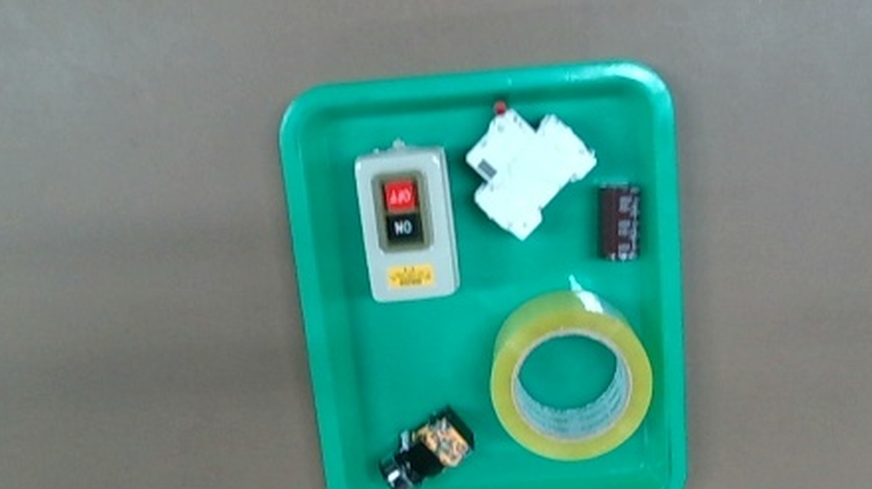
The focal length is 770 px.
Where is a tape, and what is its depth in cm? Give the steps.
Location: (585, 432)
Edges: (571, 292), (571, 460)
Size in pixels = 460 − 292 = 168 px
True size ≈ 11.8 cm
Distance from the camera = focal length × true size / size in pixels = 770 × 11.8 / 168 = 54.1 cm
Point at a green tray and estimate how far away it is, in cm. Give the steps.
Location: (395, 363)
Edges: (304, 315), (680, 285)
Size in pixels = √((680 − 304)² + (315 − 285)²) = 377 px
True size ≈ 26.1 cm
Distance from the camera = focal length × true size / size in pixels = 770 × 26.1 / 377 = 53.3 cm
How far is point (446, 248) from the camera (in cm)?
50.5
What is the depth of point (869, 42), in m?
0.53
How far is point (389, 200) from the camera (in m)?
0.50
